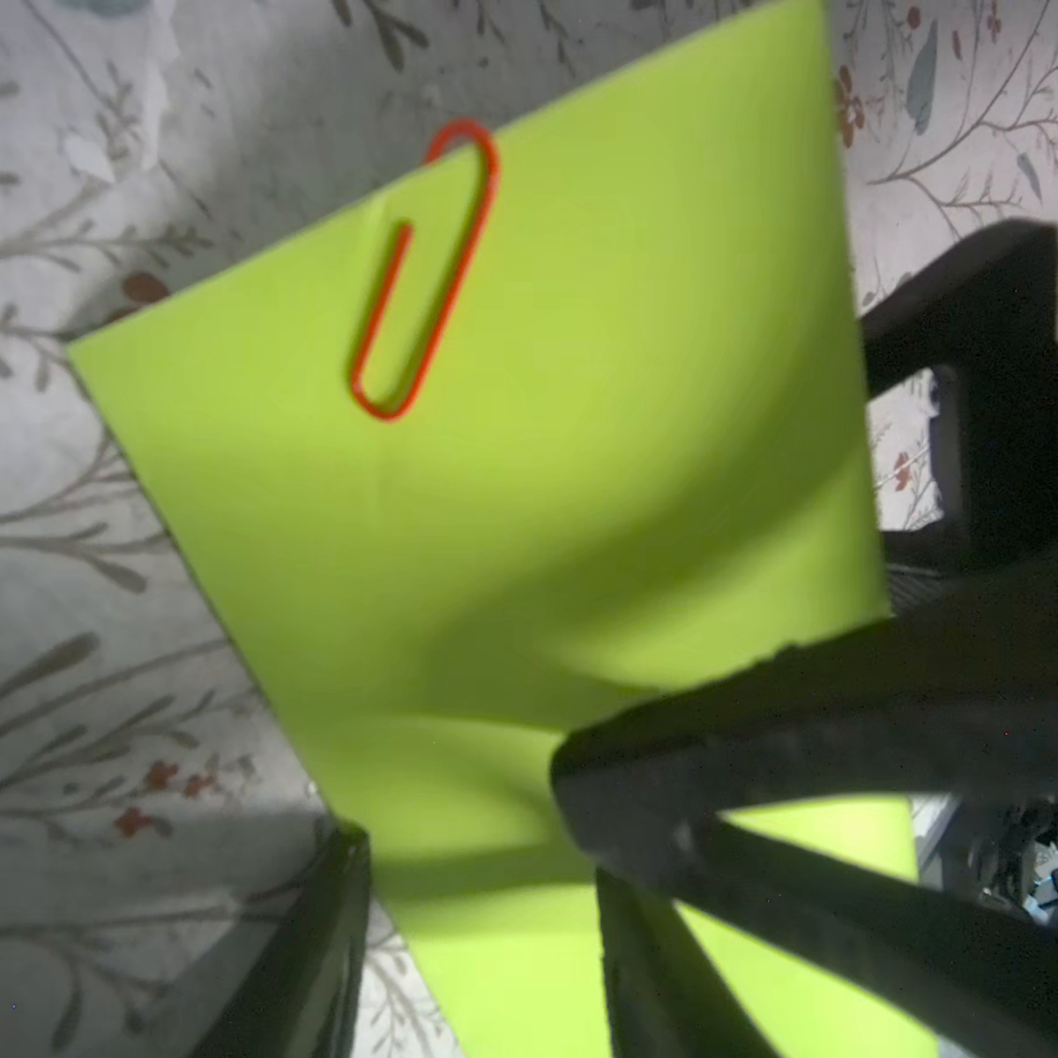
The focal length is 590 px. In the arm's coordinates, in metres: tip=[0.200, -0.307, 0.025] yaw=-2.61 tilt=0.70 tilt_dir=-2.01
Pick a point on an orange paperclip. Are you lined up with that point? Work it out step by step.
Orange paperclip: at (490, 160)
Going straight down, the gripper lands at: (476, 863)
Gap right in the picture ≈ -0.012 m (measured parallel to the ground, though from here the point appears right of the landing spot)
Gap up in the picture ≈ 0.090 m
Picture right, in the arm's axes = (cos(yaw), sin(yaw)) = (cos(-2.61), sin(-2.61)) = (-0.862, -0.507)
Picture up, in the arm's axes = (-sin(yaw), cos(yaw)) = (0.507, -0.862)
Move = gap right * picture right + gap up * picture up = -0.012 * (-0.862, -0.507) + 0.090 * (0.507, -0.862) = (0.056, -0.071) m
Goal = tip + move = (0.200, -0.307) + (0.056, -0.071) = (0.256, -0.378) m
Distance to move = sqrt(0.056^2 + (-0.071)^2) = 0.090 m
Lined up (within 0.02 m)? 0.090 >= 0.02, so no
